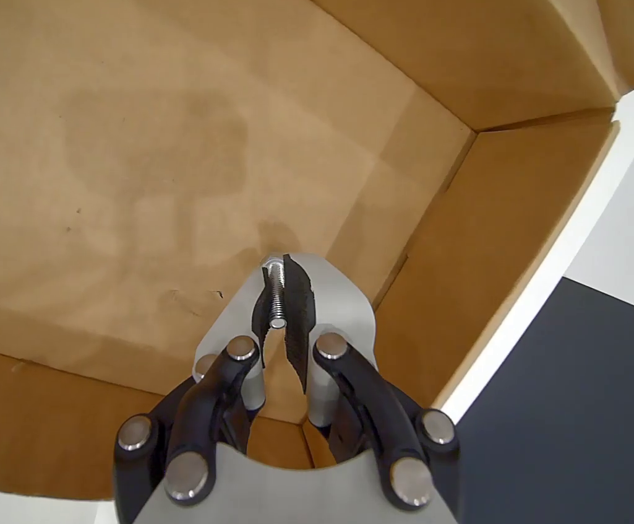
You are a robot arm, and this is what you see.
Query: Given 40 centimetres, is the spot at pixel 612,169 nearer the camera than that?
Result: Yes
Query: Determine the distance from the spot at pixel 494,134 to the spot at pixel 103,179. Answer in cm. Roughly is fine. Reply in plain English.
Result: The distance from the spot at pixel 494,134 to the spot at pixel 103,179 is 18 centimetres.
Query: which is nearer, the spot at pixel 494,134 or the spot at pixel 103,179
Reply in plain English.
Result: Measured from the camera, the closer of the spot at pixel 494,134 and the spot at pixel 103,179 is the spot at pixel 103,179.
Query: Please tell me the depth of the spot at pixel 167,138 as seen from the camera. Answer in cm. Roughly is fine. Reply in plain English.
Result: From the lens, the spot at pixel 167,138 is about 12 centimetres away.
